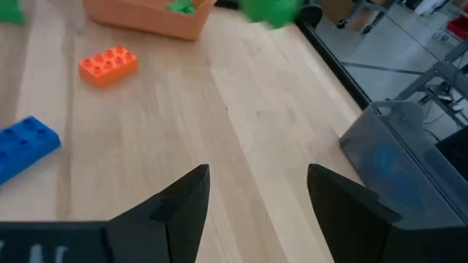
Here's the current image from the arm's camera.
1. With image rows numbered from the top starting at zero, is the row number of the blue block at pixel (30, 139) smaller than that of the orange block at pixel (103, 69)?
No
2. For a vector drawn from the blue block at pixel (30, 139) to the orange block at pixel (103, 69) in image coordinates, does its horizontal component point left or right?
Right
3. If the orange block at pixel (103, 69) were shoved to the right across the picture, would it head toward the edge or the middle?
The middle
4. From the camera's view, which way should the gripper move to reach the blue block at pixel (30, 139): left or right?
Left
